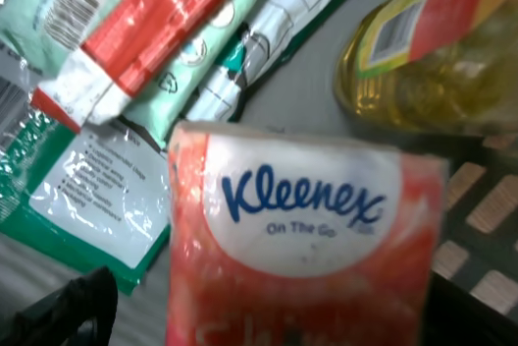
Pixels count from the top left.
> Is the green packet at pixel (44, 22) inside 20 centimetres of the manipulator's finger tips? True or false?
True.
> Guess how far the red packet at pixel (109, 69) is from the lens. Report lengths in cm. Answer in a sentence.
The picture puts the red packet at pixel (109, 69) at a depth of 12.5 centimetres.
> Does the end effector need a leftward or rightward shift to align with the red packet at pixel (109, 69)? Answer in a sentence.
From the hand's current position, the red packet at pixel (109, 69) is to the left.
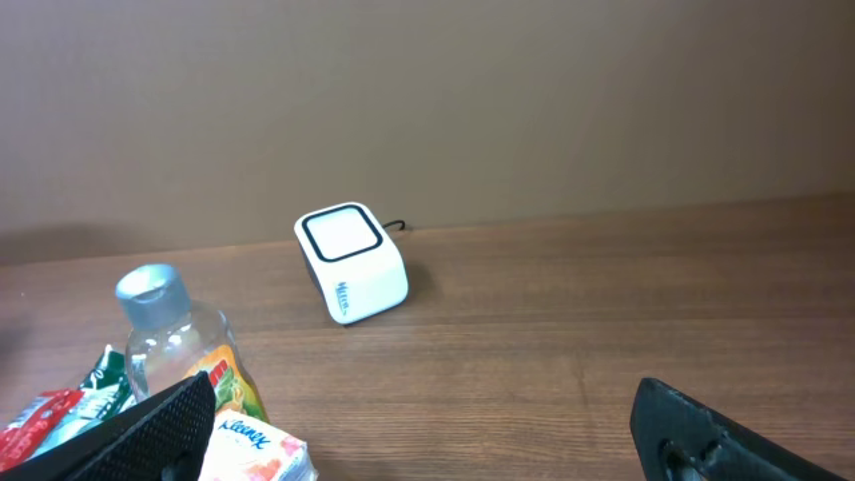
> Is the red pack inside 20 centimetres of the manipulator's finger tips? True or false?
False.
